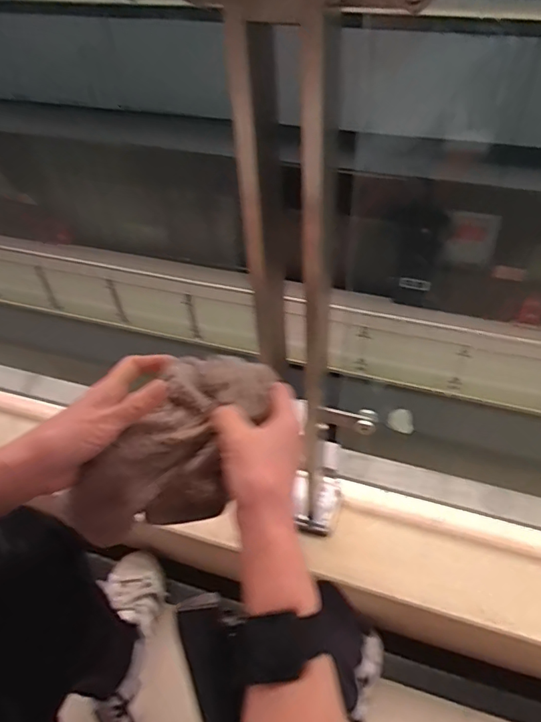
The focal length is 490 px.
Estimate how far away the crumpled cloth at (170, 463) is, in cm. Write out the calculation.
Opposite edges: (259, 363), (102, 548)
Real size ≈ 19.9 cm
Size in pixels = √((259 - 102)² + (548 - 363)²) = 243 px
Depth = focal length × real size / size in pixels = 490 × 19.9 / 243 = 40.1 cm
